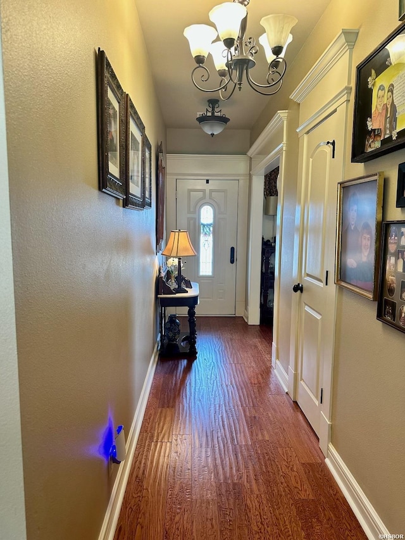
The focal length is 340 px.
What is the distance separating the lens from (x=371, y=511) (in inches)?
59.3

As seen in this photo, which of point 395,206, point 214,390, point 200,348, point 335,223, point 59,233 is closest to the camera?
point 59,233

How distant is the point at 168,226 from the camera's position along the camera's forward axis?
5.00 meters

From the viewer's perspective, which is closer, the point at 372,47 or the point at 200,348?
the point at 372,47

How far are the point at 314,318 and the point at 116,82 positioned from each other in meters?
1.80

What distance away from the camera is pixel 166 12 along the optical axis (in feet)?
7.11

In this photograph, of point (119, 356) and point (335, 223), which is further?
point (335, 223)

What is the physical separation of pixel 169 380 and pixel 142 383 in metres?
0.60

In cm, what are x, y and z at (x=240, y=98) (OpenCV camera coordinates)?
(40, -181, 359)

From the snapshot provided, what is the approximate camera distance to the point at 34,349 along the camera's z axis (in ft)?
2.49

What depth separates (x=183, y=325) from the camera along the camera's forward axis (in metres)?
4.68

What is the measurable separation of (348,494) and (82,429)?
1424 mm

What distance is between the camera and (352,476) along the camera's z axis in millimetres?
1709

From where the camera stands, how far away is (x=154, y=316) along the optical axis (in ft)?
10.7

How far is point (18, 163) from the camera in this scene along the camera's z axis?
0.67 meters

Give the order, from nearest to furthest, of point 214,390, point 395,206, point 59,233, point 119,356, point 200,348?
point 59,233
point 395,206
point 119,356
point 214,390
point 200,348

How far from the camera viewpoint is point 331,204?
2033mm

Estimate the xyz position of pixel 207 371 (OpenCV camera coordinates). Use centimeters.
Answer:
(5, 96, 323)

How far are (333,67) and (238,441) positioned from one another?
2326mm

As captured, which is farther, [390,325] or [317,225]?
[317,225]

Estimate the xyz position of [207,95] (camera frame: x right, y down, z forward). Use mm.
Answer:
(56, -1823, 3541)

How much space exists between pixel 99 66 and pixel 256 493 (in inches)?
81.7

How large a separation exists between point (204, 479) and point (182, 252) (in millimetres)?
2092
